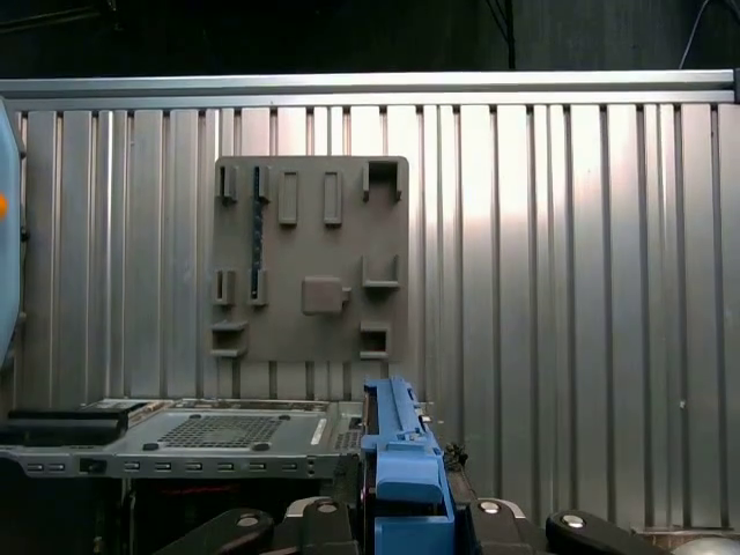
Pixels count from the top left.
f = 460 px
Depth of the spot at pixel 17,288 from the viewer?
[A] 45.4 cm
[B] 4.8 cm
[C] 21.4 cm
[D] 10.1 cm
A

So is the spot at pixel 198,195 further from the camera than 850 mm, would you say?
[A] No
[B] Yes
A

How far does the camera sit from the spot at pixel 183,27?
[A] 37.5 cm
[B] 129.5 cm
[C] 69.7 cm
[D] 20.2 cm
B

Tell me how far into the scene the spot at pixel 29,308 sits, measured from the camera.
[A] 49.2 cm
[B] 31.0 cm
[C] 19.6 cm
A

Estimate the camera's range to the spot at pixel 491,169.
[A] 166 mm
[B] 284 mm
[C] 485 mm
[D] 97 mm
C

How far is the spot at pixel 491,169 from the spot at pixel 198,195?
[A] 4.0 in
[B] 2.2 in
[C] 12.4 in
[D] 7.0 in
C

